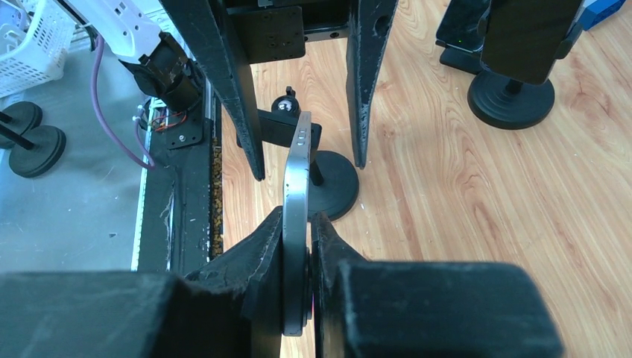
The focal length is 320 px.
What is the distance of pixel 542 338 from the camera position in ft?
0.097

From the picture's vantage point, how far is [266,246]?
0.096m

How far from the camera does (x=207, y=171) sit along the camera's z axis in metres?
0.535

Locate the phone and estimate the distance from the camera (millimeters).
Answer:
(296, 186), 102 millimeters

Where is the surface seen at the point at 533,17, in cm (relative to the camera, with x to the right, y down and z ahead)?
(20.0, -14.5, 28.8)

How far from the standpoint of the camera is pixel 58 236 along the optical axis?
1.779 ft

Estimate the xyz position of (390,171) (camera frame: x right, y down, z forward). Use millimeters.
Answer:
(113, -9, 467)

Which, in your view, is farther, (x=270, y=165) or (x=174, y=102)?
(x=174, y=102)

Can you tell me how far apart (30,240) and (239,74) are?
0.621 meters

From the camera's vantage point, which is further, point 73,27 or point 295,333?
point 73,27

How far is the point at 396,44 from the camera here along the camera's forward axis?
1.849ft

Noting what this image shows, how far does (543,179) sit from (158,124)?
0.630m

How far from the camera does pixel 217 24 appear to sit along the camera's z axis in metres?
0.138

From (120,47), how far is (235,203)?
272 mm

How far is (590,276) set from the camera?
0.362m

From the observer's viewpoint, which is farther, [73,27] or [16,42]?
[73,27]

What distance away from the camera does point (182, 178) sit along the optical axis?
536 mm

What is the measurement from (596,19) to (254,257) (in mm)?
653
